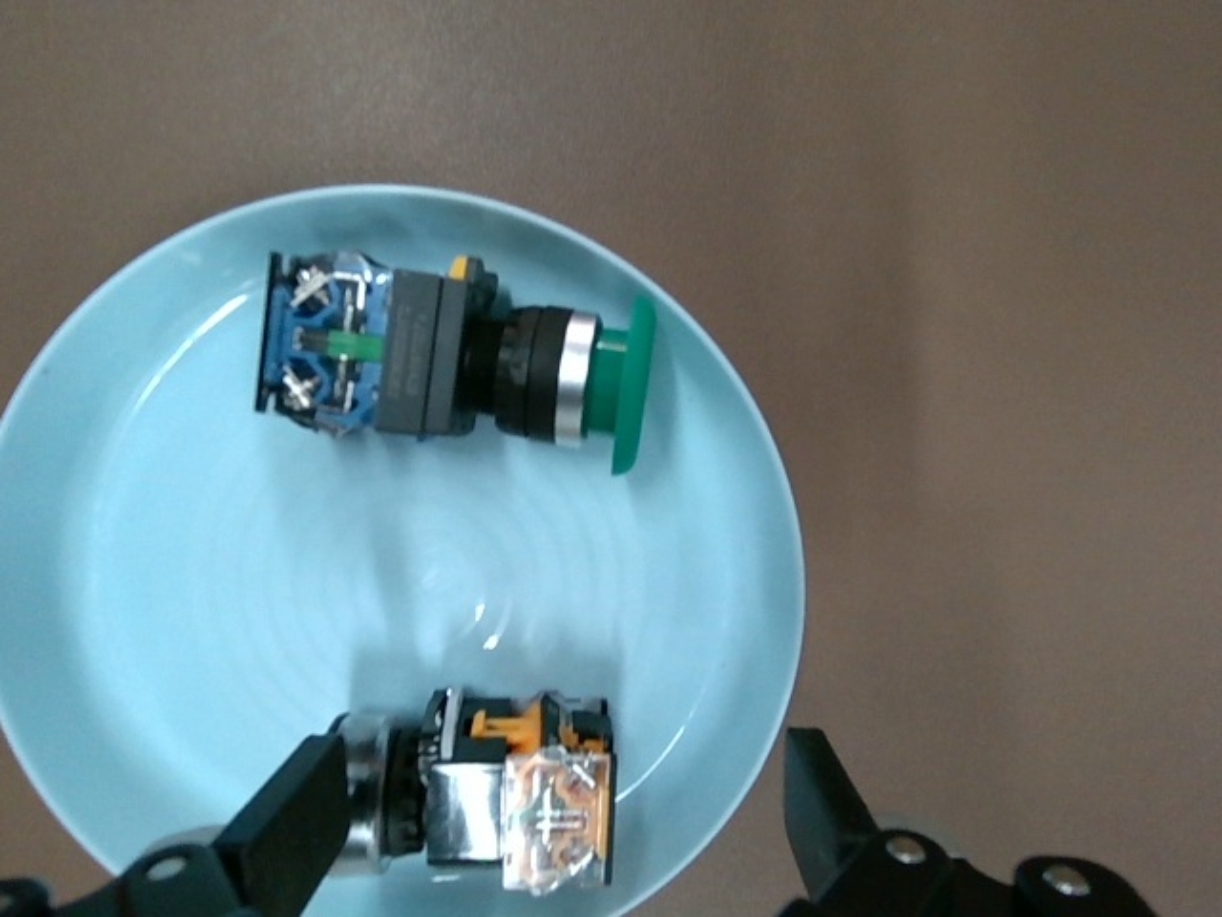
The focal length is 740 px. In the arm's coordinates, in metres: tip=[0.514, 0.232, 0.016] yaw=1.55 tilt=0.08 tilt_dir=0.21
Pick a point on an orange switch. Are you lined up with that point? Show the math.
Orange switch: pixel (520, 791)
Spot straight below the gripper: (572, 722)
Gap right in the picture ≈ -0.011 m
Gap up in the picture ≈ -0.009 m
Picture right, in the arm's axes = (cos(yaw), sin(yaw)) = (cos(1.55), sin(1.55)) = (0.021, 1.000)
Picture up, in the arm's axes = (-sin(yaw), cos(yaw)) = (-1.000, 0.021)
Move = gap right * picture right + gap up * picture up = -0.011 * (0.021, 1.000) + (-0.009) * (-1.000, 0.021) = (0.009, -0.011) m
Target = tip + move = (0.514, 0.232) + (0.009, -0.011) = (0.523, 0.221) m
Distance to move = sqrt(0.009^2 + (-0.011)^2) = 0.014 m
Lined up (within 0.02 m)? 0.014 < 0.02, so yes
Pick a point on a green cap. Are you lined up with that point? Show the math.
Green cap: pixel (634, 386)
Spot straight below the gripper: (572, 722)
Gap right in the picture ≈ 0.016 m
Gap up in the picture ≈ 0.079 m
Picture right, in the arm's axes = (cos(yaw), sin(yaw)) = (cos(1.55), sin(1.55)) = (0.021, 1.000)
Picture up, in the arm's axes = (-sin(yaw), cos(yaw)) = (-1.000, 0.021)
Move = gap right * picture right + gap up * picture up = 0.016 * (0.021, 1.000) + 0.079 * (-1.000, 0.021) = (-0.079, 0.018) m
Target = tip + move = (0.514, 0.232) + (-0.079, 0.018) = (0.435, 0.250) m
Distance to move = sqrt((-0.079)^2 + 0.018^2) = 0.081 m
Lined up (within 0.02 m)? 0.081 >= 0.02, so no
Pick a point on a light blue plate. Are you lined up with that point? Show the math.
Light blue plate: pixel (174, 633)
Spot straight below the gripper: (572, 722)
Gap right in the picture ≈ -0.098 m
Gap up in the picture ≈ 0.020 m
Picture right, in the arm's axes = (cos(yaw), sin(yaw)) = (cos(1.55), sin(1.55)) = (0.021, 1.000)
Picture up, in the arm's axes = (-sin(yaw), cos(yaw)) = (-1.000, 0.021)
Move = gap right * picture right + gap up * picture up = -0.098 * (0.021, 1.000) + 0.020 * (-1.000, 0.021) = (-0.022, -0.098) m
Target = tip + move = (0.514, 0.232) + (-0.022, -0.098) = (0.492, 0.134) m
Distance to move = sqrt((-0.022)^2 + (-0.098)^2) = 0.100 m
Lined up (within 0.02 m)? 0.100 >= 0.02, so no
